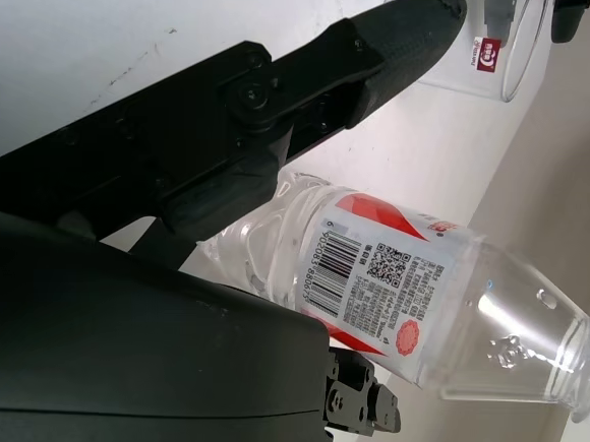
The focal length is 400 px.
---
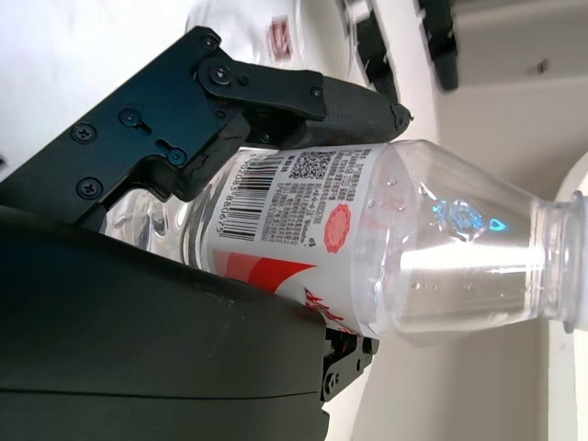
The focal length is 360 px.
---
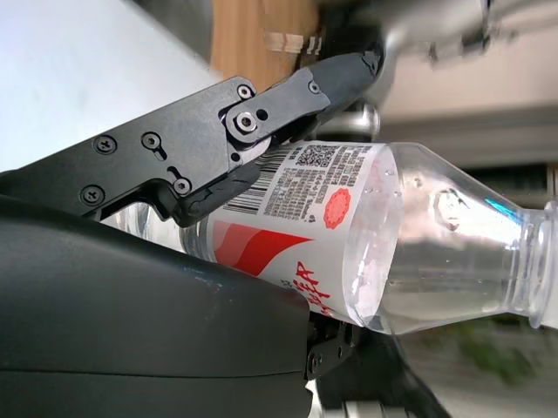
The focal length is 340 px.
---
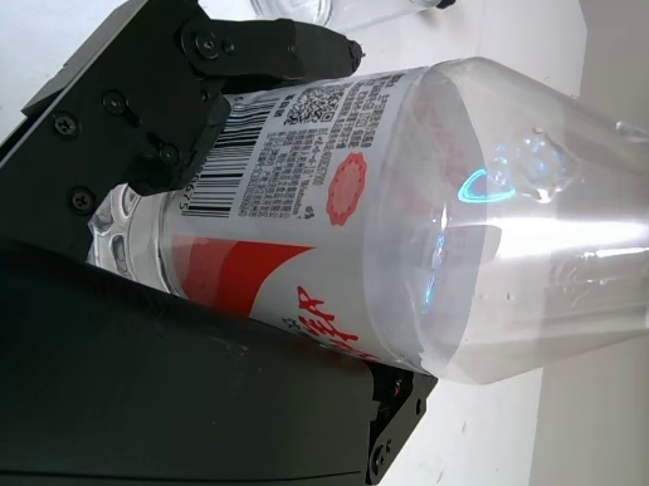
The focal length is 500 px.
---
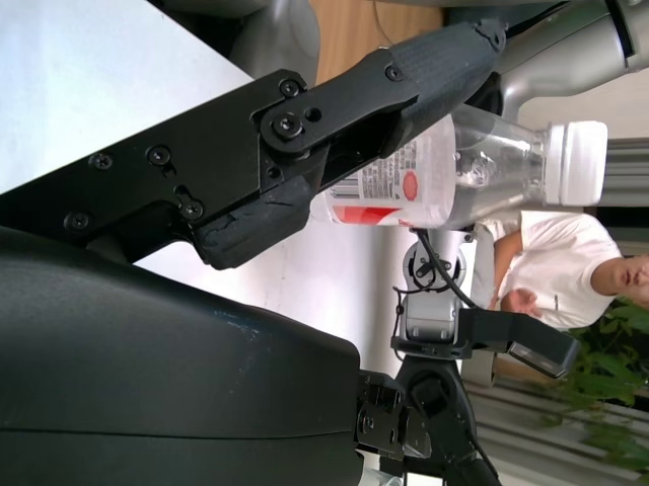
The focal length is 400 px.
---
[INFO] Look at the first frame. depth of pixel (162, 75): 13.9 cm
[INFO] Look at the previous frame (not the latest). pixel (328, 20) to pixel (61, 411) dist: 25.5 cm
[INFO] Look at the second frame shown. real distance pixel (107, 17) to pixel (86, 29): 1.3 cm
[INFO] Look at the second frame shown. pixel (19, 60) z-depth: 14.2 cm
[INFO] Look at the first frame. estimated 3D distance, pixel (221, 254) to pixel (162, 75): 8.2 cm
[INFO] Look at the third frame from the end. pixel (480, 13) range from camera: 28.7 cm
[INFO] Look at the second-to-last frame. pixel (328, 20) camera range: 26.4 cm
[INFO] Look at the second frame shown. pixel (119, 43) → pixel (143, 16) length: 2.3 cm
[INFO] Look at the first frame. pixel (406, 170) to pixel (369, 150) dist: 8.0 cm
